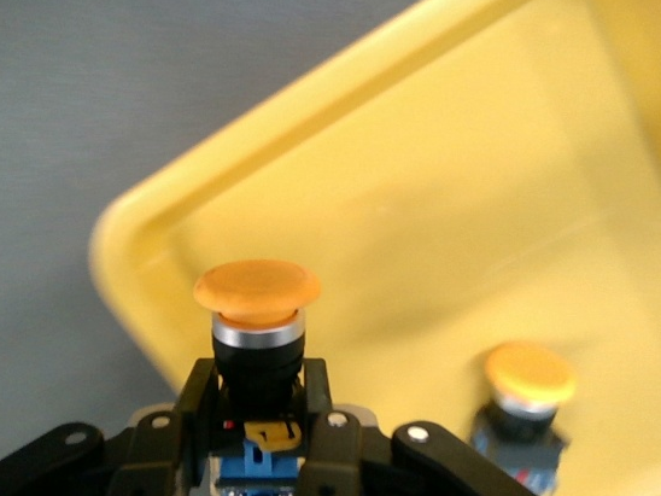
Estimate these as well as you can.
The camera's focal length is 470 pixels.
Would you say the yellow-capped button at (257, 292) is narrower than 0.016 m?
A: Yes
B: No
B
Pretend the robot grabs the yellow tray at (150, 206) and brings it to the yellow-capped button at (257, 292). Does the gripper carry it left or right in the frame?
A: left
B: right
B
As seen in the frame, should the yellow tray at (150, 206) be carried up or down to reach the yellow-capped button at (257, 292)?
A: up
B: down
B
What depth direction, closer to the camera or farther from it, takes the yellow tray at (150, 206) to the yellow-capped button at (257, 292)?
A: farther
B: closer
B
